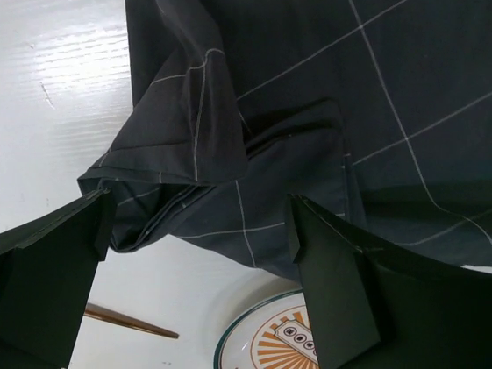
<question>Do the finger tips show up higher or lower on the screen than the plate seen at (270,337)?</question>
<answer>Higher.</answer>
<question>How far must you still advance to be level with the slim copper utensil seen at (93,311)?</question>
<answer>Around 16 millimetres.</answer>
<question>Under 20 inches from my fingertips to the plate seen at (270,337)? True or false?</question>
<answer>True.</answer>
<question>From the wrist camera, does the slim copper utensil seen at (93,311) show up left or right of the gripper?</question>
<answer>Left.</answer>
